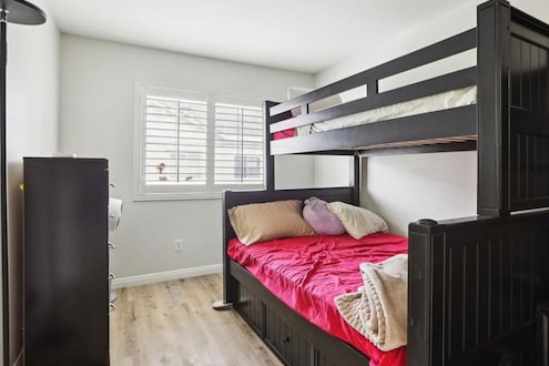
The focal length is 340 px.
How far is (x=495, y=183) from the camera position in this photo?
1098mm

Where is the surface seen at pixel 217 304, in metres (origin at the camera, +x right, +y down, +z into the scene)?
(-0.46, 1.02, 2.96)

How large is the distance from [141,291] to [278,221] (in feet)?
5.09

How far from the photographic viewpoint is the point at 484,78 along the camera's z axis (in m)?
1.12

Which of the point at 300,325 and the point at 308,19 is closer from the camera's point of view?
the point at 300,325

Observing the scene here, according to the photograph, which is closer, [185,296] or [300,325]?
[300,325]

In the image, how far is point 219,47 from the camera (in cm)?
347

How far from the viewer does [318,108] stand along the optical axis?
2.82 m

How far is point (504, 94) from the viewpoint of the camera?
3.56ft

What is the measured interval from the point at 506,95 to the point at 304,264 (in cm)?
139

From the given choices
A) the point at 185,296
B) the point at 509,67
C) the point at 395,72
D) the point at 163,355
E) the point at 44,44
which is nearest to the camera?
the point at 509,67

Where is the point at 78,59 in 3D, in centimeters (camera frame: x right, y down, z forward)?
(-180, -115, 330)

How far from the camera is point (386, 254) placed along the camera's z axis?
2.37m

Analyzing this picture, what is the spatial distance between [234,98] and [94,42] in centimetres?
141

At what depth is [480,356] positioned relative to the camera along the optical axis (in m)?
1.13

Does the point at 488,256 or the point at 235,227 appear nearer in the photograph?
the point at 488,256

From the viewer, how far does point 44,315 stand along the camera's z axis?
1.99 metres

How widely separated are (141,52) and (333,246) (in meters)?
2.70

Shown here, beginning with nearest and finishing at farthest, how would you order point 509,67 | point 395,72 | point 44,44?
1. point 509,67
2. point 395,72
3. point 44,44

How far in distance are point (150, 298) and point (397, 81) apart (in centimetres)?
295

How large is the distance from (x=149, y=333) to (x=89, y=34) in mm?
2663

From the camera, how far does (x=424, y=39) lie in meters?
2.79

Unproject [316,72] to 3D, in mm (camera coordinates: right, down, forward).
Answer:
(546, -1404, 4281)
